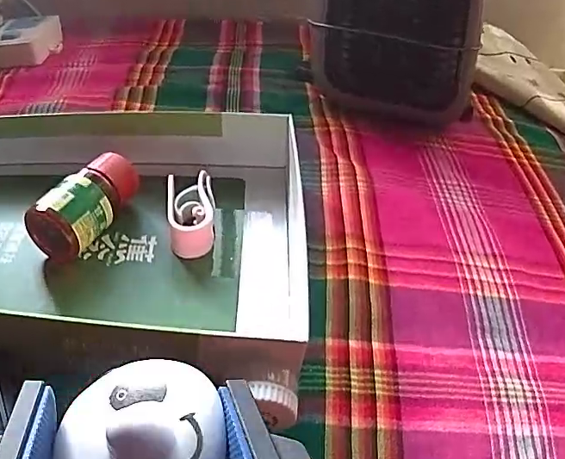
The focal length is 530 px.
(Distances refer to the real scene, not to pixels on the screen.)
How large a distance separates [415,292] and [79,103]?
267 millimetres

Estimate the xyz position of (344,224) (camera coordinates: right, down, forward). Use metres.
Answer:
(0.033, -0.003, 0.280)

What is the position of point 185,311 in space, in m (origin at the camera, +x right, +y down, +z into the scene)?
(-0.041, 0.035, 0.224)

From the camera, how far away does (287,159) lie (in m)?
0.30

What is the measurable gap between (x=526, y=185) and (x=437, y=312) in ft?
0.49

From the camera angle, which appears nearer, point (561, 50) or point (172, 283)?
point (172, 283)

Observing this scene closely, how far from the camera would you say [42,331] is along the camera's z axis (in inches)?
6.89

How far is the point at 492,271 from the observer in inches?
10.49

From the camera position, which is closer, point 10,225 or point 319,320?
point 319,320

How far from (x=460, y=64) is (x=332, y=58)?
0.09 metres

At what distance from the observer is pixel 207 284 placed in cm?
23.7

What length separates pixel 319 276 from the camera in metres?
0.25

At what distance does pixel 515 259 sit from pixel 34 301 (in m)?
0.25

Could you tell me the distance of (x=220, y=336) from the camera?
0.17m

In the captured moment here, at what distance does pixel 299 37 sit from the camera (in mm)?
491

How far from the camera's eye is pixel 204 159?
29.9 cm

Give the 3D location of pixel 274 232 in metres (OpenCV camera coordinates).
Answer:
(-0.004, 0.002, 0.267)

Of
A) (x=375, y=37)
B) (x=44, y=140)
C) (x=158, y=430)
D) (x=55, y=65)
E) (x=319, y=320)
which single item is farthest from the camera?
(x=55, y=65)

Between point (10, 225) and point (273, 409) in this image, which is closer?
point (273, 409)

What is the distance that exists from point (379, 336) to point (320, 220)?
0.255 ft

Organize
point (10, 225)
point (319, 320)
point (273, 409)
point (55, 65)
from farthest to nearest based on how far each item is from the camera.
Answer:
point (55, 65) → point (10, 225) → point (319, 320) → point (273, 409)

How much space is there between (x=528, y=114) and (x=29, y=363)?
1.394ft

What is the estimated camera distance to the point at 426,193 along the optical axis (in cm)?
31.3
